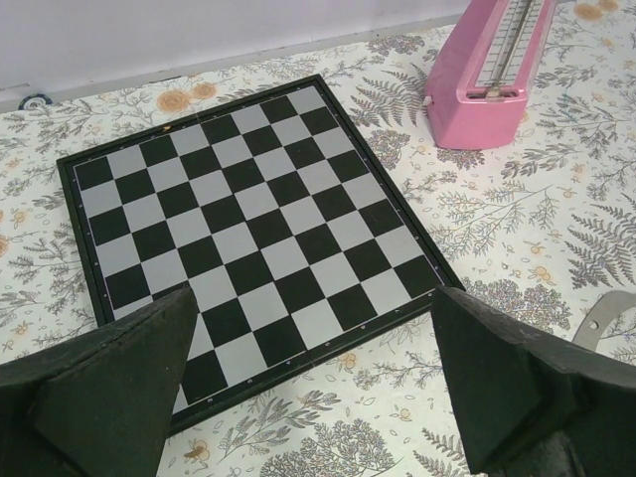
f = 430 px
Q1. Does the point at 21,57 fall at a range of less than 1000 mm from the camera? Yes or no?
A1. yes

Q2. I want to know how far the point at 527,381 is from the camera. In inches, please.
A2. 3.2 in

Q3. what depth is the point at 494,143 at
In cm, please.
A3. 50.1 cm

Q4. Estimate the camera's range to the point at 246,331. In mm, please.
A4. 377 mm

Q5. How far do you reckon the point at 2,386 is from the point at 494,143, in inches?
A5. 20.7 in

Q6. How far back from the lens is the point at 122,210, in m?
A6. 0.431 m

